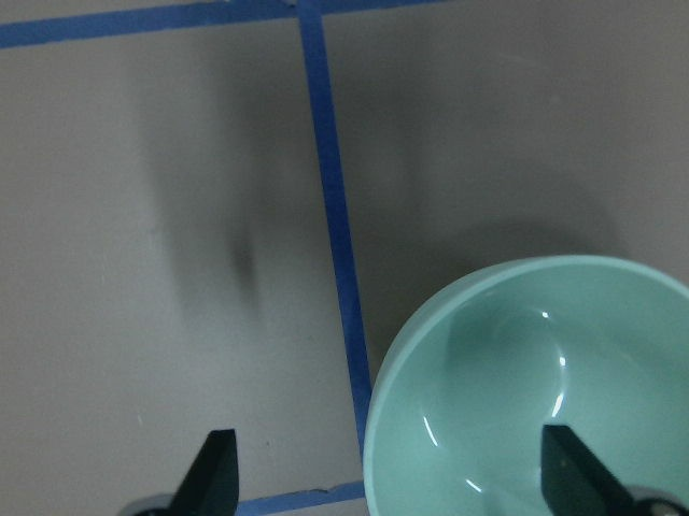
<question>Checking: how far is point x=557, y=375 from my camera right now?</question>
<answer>Point x=557, y=375 sits about 23.0 cm away.</answer>
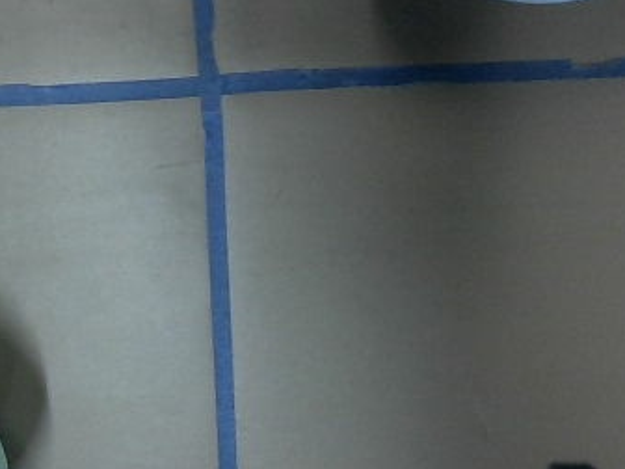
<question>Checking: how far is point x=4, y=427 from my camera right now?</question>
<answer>Point x=4, y=427 sits about 47.1 cm away.</answer>
